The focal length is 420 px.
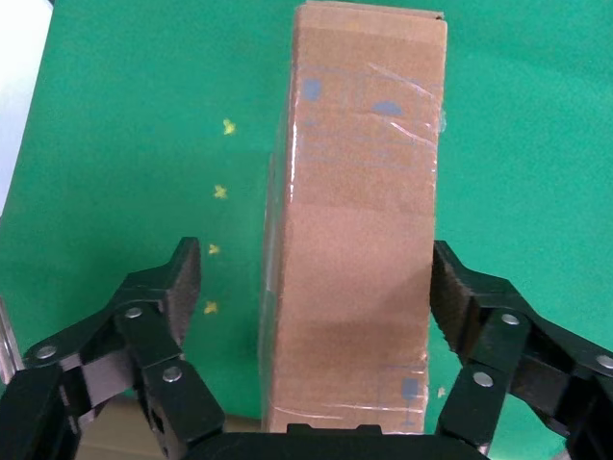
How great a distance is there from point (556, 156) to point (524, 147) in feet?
0.098

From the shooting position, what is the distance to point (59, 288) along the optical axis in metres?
0.381

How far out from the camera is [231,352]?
380mm

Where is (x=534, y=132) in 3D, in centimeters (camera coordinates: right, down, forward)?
(21.0, -9.0, 39.5)

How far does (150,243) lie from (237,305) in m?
0.099

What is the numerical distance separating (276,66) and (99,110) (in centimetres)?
17.2

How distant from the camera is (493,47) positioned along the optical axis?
400 mm

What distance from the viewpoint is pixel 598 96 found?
397 millimetres

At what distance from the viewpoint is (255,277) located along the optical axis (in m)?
0.383

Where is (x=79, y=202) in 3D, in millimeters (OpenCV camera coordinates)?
(-214, -26, 385)

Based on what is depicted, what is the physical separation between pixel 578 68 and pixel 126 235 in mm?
447

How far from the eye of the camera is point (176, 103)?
1.277 feet

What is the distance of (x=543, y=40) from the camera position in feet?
1.310

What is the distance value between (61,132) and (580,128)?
483 mm

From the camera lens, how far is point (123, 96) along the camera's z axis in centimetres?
38.9

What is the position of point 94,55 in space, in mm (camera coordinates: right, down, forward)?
(-201, -166, 389)

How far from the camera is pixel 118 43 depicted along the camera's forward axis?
39.1 centimetres

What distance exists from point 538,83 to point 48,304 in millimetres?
501
